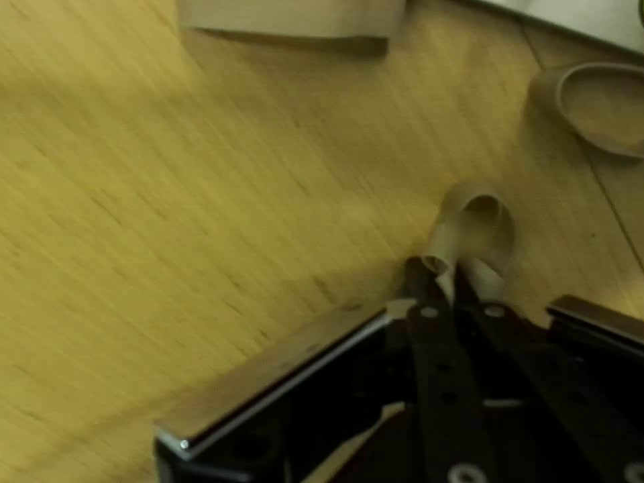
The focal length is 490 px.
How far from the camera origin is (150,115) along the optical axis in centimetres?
13.5

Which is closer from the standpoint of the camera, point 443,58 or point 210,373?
point 443,58

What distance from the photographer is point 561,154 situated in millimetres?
153

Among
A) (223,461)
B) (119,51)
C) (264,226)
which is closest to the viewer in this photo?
(223,461)

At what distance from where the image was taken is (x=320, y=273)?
164 mm

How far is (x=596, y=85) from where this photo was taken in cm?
14.3

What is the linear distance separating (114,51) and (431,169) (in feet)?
0.305

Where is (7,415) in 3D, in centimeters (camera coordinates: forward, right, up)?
(17.7, -10.8, -6.0)

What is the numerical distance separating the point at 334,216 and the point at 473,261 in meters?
0.052

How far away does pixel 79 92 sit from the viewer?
131 mm

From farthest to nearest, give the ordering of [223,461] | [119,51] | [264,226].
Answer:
[264,226]
[119,51]
[223,461]

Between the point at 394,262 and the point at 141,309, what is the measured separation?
3.32 inches

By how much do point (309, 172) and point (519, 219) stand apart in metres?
0.073

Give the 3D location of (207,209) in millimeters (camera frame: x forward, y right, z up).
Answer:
(150, -34, 10)

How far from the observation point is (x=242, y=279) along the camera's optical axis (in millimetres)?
162

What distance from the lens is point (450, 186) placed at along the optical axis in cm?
15.5

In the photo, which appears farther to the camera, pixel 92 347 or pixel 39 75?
pixel 92 347

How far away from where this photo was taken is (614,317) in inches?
4.83

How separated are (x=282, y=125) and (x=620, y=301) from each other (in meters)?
0.146

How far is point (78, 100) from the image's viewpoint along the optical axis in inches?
5.20

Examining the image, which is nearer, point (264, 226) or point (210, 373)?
point (264, 226)

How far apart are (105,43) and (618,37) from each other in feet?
0.441

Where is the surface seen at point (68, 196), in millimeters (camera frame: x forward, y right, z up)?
(144, -71, 13)
